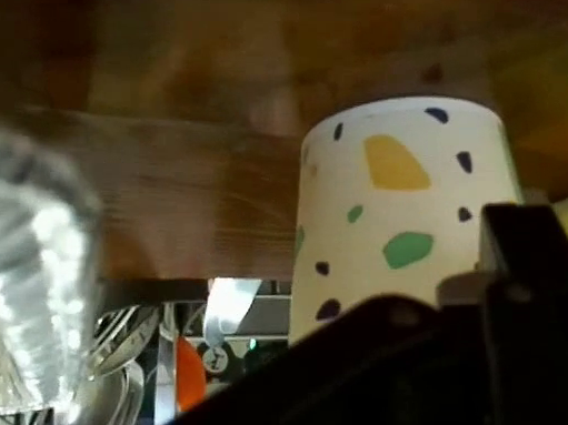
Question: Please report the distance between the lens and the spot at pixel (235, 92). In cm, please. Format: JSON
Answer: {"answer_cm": 20.7}

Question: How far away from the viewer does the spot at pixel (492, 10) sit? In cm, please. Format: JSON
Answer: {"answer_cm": 17.2}

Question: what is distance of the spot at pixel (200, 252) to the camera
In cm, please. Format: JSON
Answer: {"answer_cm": 34.0}

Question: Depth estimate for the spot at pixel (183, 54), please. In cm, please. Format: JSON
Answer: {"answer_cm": 18.8}

